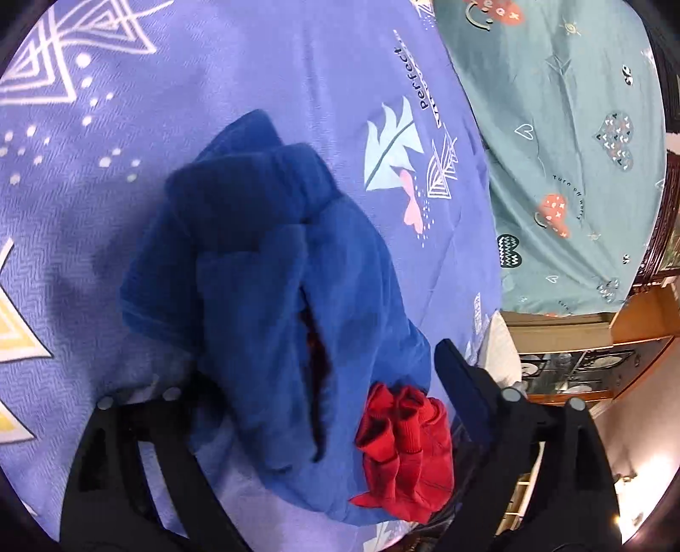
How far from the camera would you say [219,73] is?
0.348 feet

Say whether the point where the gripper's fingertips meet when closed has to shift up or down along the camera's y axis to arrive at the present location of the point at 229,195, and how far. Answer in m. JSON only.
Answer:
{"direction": "up", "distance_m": 0.062}

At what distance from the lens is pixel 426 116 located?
0.318 m

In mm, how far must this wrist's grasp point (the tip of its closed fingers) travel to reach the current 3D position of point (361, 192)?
134

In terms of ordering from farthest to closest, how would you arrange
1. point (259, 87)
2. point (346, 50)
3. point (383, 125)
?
point (383, 125) → point (346, 50) → point (259, 87)

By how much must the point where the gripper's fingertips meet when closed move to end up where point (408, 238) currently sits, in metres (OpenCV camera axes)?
(0.078, -0.071, 0.161)

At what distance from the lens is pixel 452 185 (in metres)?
0.416

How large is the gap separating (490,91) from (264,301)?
25.35 inches

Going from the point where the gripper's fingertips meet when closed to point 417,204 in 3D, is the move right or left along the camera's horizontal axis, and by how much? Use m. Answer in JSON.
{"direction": "right", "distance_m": 0.097}

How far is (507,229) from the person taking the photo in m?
0.688

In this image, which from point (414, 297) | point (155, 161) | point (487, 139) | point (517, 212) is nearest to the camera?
point (155, 161)

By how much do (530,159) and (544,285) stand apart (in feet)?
1.698

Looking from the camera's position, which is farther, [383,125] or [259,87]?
[383,125]

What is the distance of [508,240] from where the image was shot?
0.725 meters

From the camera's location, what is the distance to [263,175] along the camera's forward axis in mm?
90

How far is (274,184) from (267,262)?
3.0 centimetres

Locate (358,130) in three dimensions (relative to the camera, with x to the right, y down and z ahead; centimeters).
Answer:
(1.6, -12.5, 21.1)

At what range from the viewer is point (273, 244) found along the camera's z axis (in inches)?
3.54

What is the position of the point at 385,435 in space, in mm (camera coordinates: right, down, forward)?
(36, 133, 178)

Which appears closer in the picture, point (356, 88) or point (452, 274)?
point (356, 88)

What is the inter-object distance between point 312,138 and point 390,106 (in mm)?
150

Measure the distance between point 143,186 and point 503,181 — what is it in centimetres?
72.7

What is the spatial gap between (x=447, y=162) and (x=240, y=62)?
371 mm

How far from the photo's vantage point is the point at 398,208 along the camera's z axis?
0.272 metres

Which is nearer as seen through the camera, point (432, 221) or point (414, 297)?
point (414, 297)

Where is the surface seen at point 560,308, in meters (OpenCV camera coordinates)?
(0.890, 0.156, 0.767)

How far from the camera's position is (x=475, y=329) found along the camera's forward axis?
2.223 ft
